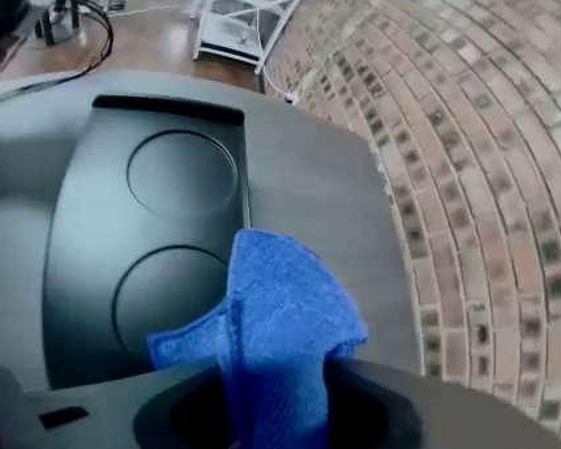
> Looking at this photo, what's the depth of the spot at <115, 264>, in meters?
0.095 m
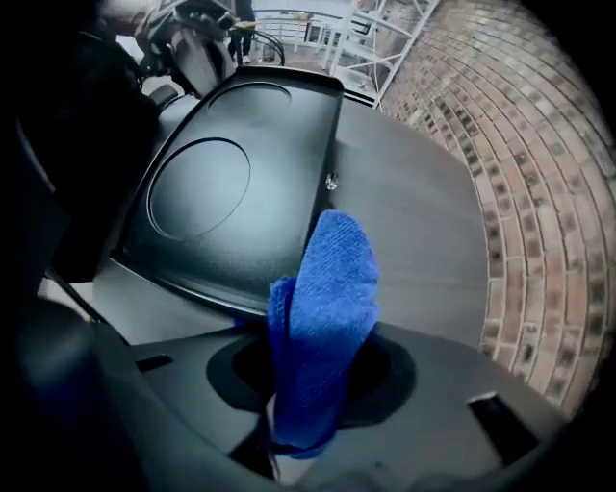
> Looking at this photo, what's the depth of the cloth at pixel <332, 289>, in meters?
0.073 m
